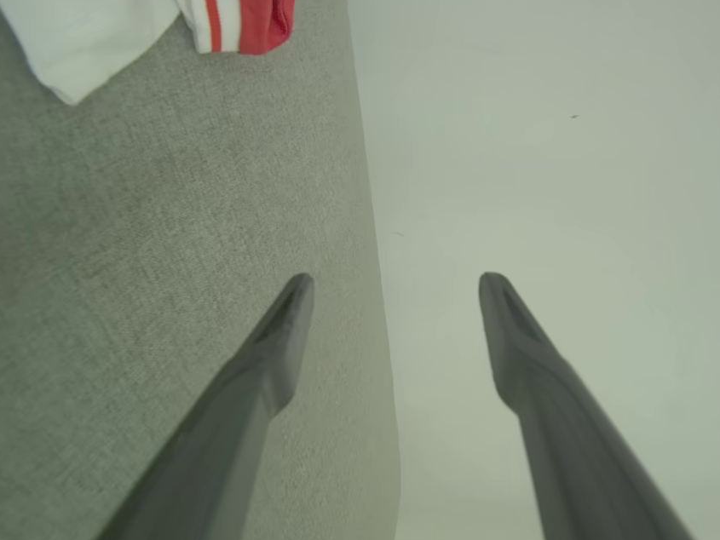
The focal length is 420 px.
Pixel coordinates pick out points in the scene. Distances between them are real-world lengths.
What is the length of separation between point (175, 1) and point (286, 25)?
39mm

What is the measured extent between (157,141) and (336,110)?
19.9 centimetres

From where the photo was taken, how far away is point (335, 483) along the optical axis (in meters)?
0.319

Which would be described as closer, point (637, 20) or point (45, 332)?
point (45, 332)

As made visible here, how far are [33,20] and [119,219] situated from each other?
2.15 inches

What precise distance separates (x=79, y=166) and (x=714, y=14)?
1.997 ft

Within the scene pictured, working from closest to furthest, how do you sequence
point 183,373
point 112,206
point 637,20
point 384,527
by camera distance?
1. point 112,206
2. point 183,373
3. point 637,20
4. point 384,527

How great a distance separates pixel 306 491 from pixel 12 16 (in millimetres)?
269

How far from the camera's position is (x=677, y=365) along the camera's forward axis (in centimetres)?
53.8

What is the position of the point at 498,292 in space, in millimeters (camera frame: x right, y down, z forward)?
(33, 6, 97)

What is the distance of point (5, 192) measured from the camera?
0.341 ft

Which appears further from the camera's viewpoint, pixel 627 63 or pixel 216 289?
pixel 627 63

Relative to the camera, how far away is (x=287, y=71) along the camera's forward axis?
0.769 feet

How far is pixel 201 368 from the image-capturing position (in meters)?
0.169

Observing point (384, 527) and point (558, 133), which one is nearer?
point (558, 133)

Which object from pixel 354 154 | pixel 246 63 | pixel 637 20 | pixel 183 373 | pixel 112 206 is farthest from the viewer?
pixel 637 20

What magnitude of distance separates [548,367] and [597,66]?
1.675ft

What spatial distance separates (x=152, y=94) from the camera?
14.2 centimetres

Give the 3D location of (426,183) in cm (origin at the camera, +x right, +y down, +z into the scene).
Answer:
(8.5, -10.9, 52.5)

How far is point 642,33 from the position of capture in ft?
1.432

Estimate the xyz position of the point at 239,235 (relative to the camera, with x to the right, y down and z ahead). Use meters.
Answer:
(-0.053, -0.015, 0.188)

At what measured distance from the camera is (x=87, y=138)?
122 millimetres

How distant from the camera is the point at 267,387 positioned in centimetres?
8.1
